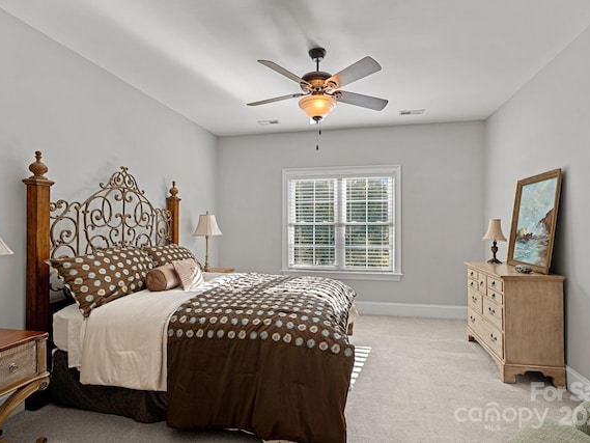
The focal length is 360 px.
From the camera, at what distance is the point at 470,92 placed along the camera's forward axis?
3.96 m

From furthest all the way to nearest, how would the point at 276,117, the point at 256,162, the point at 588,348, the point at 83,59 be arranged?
the point at 256,162
the point at 276,117
the point at 83,59
the point at 588,348

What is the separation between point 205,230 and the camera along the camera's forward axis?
4.83m

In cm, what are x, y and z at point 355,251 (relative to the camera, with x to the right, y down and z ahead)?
(90, 45, 543)

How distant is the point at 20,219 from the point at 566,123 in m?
4.27

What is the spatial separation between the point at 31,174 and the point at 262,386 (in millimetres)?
2303

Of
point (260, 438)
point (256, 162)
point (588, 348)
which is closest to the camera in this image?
point (260, 438)

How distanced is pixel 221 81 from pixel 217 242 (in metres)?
2.84

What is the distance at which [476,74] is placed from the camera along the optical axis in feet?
11.4

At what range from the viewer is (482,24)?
2618 millimetres

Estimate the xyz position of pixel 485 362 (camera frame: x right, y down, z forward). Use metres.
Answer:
(1.82, 1.34, 3.42)

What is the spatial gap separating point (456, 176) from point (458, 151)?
35 centimetres

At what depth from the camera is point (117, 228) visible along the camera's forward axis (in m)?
3.60

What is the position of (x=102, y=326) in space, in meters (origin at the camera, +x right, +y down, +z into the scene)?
(-1.27, 0.69, 2.44)

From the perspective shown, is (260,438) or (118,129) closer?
(260,438)

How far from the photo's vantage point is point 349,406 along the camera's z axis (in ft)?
8.66

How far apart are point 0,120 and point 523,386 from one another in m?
4.39

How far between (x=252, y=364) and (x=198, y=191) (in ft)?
11.7

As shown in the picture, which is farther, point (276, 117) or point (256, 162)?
point (256, 162)

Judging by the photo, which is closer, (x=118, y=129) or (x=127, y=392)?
(x=127, y=392)

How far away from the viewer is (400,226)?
5210mm

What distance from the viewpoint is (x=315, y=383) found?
2040 mm

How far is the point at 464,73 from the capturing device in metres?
3.45
